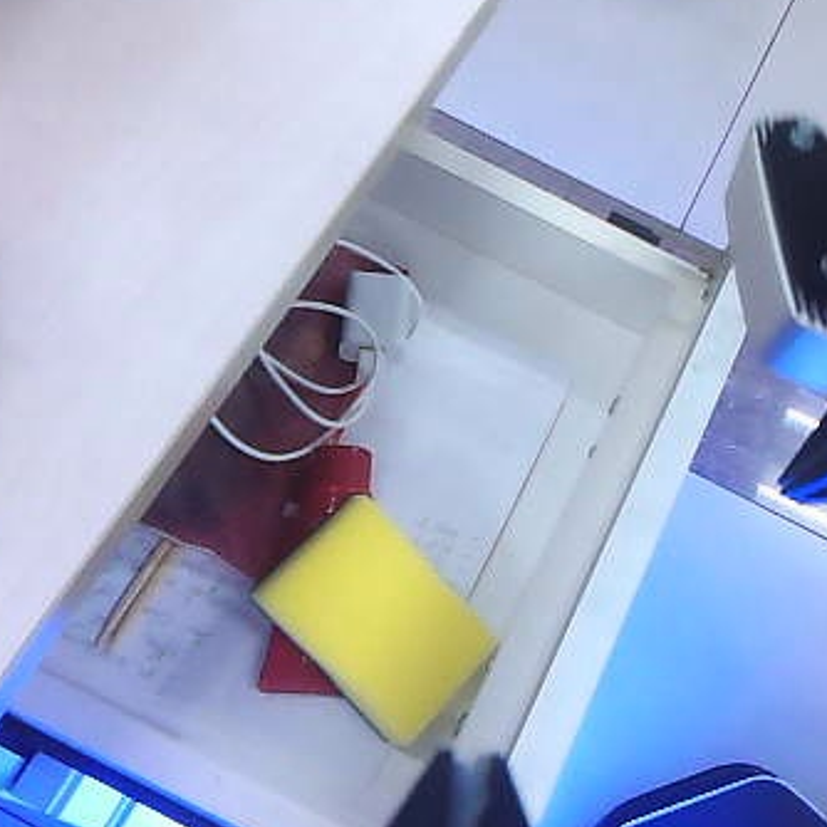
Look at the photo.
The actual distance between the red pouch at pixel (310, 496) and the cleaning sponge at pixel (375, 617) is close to 8.2 centimeters.
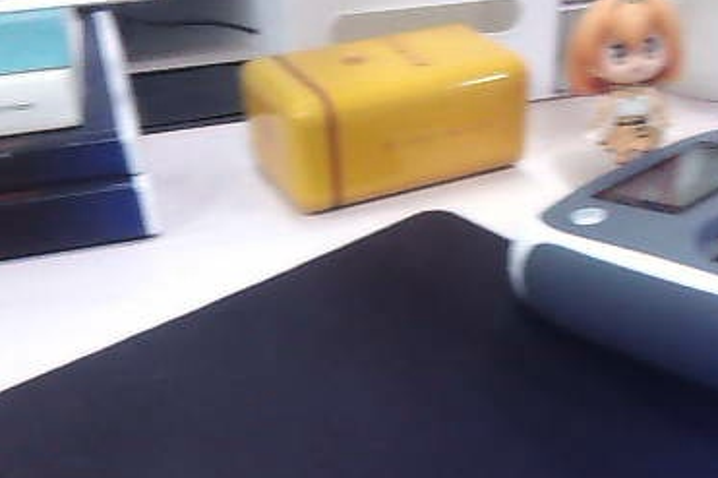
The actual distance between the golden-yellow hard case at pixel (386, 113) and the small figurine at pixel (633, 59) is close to 12.4 centimeters.
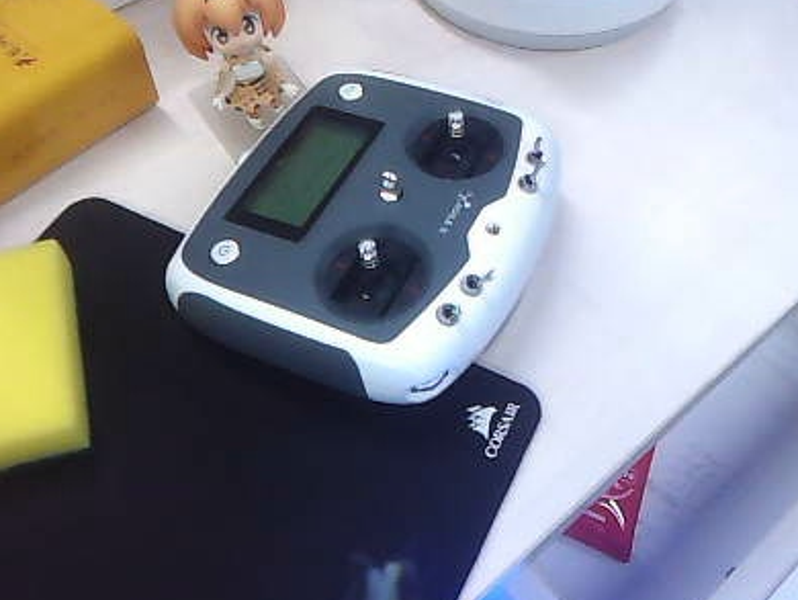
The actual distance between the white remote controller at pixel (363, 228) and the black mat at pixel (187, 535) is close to 15.2 centimeters.
